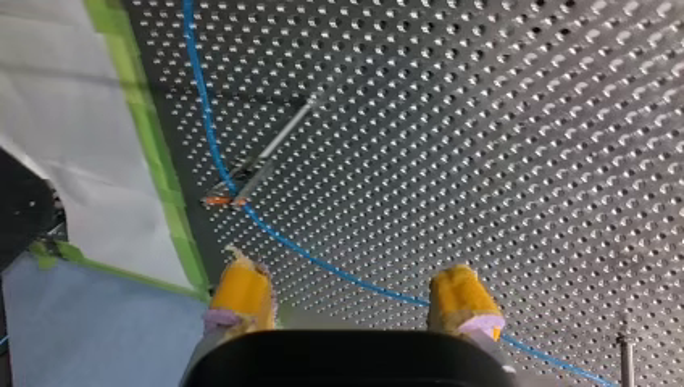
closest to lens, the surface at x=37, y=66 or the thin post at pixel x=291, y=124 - The thin post at pixel x=291, y=124
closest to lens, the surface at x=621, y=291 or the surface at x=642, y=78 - The surface at x=642, y=78
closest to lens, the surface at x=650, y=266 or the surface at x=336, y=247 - The surface at x=650, y=266
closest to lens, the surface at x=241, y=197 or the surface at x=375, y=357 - The surface at x=375, y=357
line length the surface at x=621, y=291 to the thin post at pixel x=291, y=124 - 35.8 centimeters
